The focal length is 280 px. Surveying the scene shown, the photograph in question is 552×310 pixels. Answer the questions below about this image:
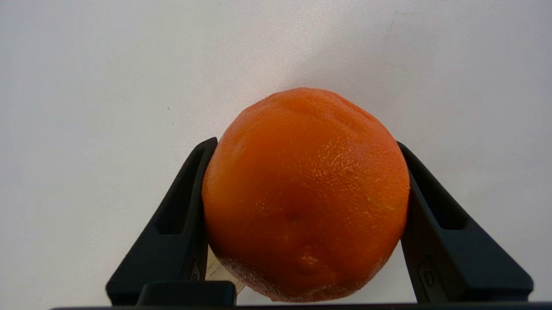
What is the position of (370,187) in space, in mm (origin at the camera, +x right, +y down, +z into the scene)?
(24, 8, 73)

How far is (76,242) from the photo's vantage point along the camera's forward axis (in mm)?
156

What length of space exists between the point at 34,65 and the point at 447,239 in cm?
19.2

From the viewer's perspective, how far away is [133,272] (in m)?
0.065

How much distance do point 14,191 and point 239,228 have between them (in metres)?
0.155

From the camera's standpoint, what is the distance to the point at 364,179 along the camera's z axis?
0.072m

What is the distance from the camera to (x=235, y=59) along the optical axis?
13.5 cm

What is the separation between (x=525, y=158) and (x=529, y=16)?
6.7 centimetres

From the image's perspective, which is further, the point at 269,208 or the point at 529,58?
the point at 529,58

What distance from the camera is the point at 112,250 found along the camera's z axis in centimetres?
15.6

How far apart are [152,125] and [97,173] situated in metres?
0.042

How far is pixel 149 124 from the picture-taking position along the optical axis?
14.2 cm

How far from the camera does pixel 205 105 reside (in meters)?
0.140

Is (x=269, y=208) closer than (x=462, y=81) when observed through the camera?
Yes

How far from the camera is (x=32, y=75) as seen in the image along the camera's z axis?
0.139 m

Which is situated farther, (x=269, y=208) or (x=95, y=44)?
(x=95, y=44)

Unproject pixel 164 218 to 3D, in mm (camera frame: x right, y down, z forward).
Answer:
(-34, 18, 82)

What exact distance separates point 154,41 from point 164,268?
114mm

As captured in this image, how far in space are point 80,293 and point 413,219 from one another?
18.6cm

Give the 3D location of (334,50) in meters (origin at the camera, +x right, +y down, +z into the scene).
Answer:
(0.026, -0.052, 0.133)

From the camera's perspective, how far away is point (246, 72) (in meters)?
0.136
